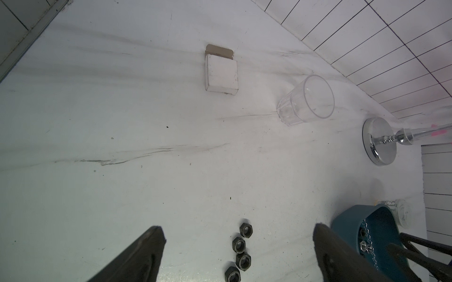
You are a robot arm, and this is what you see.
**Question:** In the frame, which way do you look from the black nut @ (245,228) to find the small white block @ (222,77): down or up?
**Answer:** up

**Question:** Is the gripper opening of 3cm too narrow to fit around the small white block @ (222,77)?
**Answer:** yes

